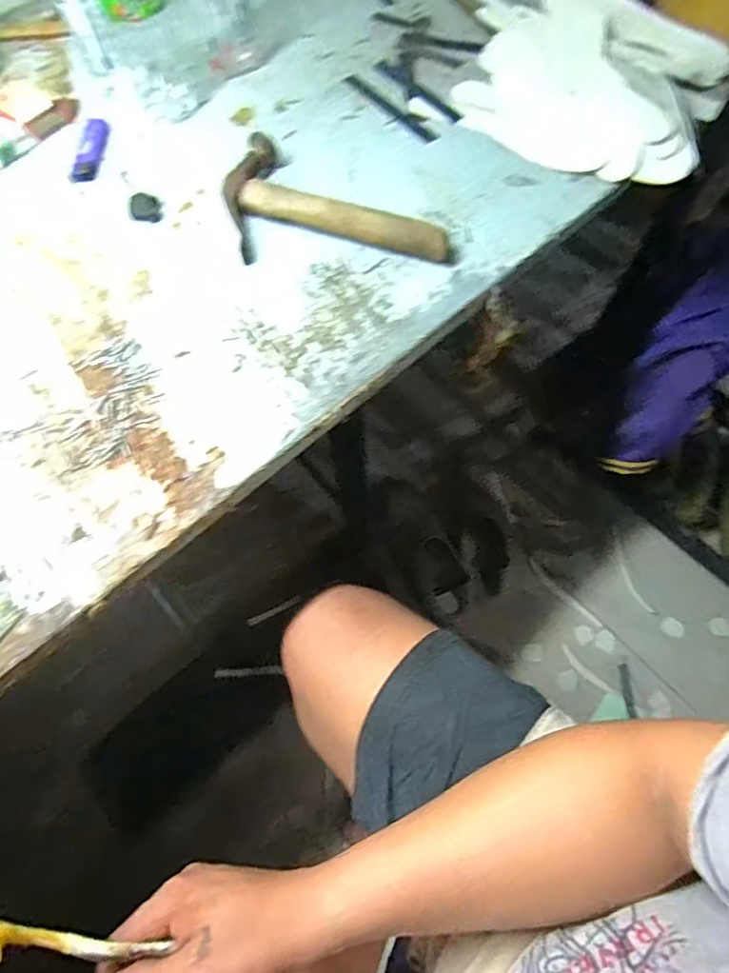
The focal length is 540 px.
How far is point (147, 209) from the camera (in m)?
0.482
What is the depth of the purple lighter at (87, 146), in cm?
51.4
